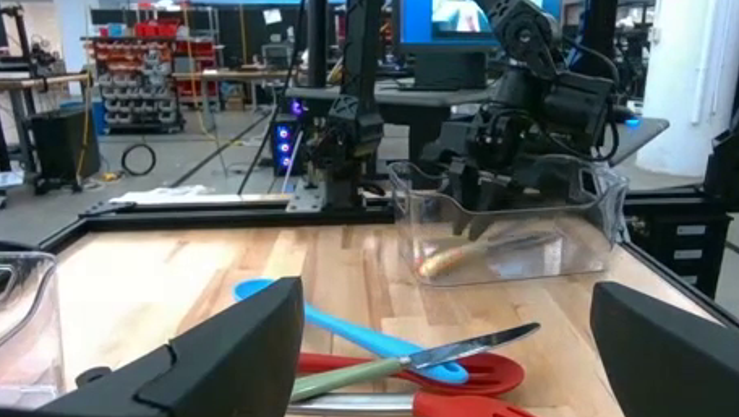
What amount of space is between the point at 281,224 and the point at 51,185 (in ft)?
11.063

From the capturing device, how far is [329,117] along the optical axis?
70.6 cm

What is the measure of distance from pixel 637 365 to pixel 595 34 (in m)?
0.641

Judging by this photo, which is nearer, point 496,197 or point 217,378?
point 217,378

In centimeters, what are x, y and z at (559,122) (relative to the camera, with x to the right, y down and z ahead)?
(21.2, -9.6, 57.2)

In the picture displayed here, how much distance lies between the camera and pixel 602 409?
1.162 ft

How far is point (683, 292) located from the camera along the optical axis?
50.3cm

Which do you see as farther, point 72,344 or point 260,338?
point 72,344

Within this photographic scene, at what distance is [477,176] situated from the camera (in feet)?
1.902

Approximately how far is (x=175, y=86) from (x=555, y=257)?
4.632 m

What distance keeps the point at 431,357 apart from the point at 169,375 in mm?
335

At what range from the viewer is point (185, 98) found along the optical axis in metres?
4.772

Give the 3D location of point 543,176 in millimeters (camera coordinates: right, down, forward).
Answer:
(192, -36, 568)

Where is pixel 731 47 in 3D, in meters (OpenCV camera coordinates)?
(2.358, -1.046, 3.251)

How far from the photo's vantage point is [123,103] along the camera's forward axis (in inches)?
176.29

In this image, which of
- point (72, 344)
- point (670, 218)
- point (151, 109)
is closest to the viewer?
point (72, 344)

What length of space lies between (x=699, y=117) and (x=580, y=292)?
3.521 m

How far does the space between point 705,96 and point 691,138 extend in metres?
0.286

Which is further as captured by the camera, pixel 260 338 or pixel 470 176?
pixel 470 176

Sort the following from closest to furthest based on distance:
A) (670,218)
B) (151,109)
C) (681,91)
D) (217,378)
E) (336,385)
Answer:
1. (217,378)
2. (336,385)
3. (670,218)
4. (681,91)
5. (151,109)

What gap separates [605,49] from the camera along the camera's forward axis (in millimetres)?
636

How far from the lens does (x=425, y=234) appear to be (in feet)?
1.827

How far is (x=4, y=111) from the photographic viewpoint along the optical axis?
3619 millimetres
